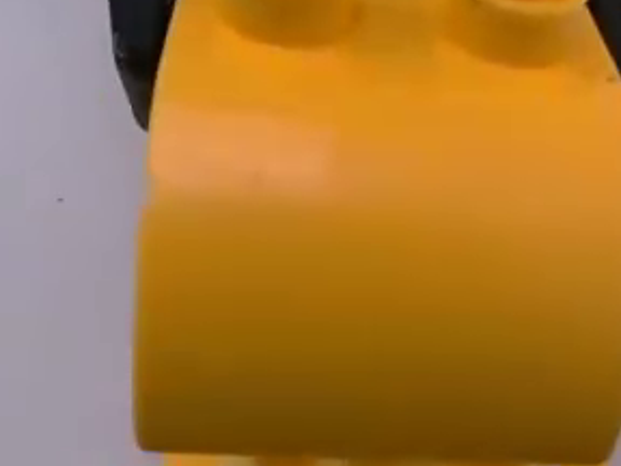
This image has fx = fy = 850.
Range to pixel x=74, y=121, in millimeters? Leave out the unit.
165
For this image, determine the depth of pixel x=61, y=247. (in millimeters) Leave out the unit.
145
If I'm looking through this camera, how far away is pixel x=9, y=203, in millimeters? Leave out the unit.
152
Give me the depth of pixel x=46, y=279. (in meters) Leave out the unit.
0.141
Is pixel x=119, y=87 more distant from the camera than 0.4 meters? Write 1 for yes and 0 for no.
0
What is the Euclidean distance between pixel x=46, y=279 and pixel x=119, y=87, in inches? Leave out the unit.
1.9
